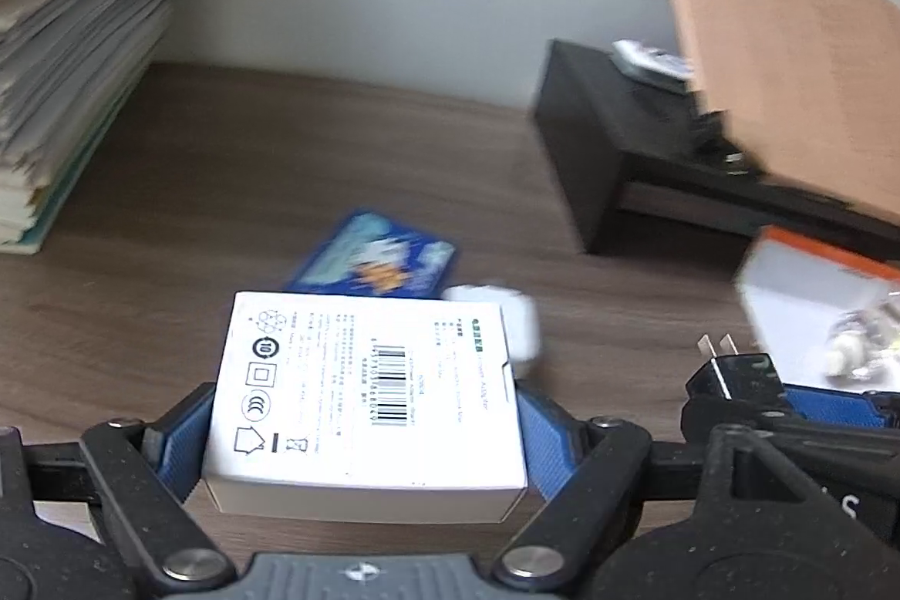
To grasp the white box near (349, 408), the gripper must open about 72 mm.
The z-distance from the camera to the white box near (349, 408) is 131 mm.
